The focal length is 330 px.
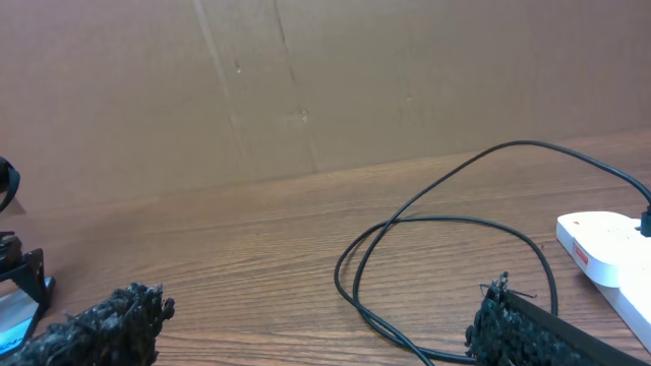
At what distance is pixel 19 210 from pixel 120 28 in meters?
0.633

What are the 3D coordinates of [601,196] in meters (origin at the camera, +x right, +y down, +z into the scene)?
(0.337, 0.018, 0.394)

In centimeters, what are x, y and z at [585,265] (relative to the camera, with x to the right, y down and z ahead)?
(22.0, 7.1, 27.3)

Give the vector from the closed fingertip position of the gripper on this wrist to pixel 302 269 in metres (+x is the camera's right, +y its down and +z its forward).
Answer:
(-0.024, 0.074, 0.312)

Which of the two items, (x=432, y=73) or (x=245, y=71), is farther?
(x=245, y=71)

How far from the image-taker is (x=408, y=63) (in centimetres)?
54.6

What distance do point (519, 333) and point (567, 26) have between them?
576 millimetres

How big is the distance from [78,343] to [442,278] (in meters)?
0.334

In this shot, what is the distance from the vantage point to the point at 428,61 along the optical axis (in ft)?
1.767

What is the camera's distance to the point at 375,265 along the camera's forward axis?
0.382m

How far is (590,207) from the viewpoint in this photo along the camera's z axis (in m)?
0.382

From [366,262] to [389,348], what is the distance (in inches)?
4.60

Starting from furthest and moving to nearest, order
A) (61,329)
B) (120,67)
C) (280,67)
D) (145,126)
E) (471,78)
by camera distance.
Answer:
(145,126)
(120,67)
(280,67)
(471,78)
(61,329)

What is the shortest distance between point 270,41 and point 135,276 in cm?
43.3

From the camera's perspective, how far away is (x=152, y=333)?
89 mm

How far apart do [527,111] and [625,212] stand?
0.781 ft

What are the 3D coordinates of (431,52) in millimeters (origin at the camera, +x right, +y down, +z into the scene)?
(177, -209, 532)

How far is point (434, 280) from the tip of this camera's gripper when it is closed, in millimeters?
282

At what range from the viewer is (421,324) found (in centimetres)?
29.8

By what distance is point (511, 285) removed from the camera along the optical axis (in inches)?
12.35

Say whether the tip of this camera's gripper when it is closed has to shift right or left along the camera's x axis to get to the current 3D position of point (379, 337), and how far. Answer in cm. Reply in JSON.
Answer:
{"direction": "right", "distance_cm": 5.2}

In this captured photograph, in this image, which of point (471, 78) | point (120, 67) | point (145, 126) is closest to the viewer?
point (471, 78)

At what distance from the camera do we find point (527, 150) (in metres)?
0.538

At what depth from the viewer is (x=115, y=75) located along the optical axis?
652 millimetres

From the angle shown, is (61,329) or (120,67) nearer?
(61,329)

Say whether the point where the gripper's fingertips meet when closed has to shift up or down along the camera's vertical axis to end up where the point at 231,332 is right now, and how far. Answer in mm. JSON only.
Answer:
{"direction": "down", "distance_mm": 124}

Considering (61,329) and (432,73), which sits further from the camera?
(432,73)
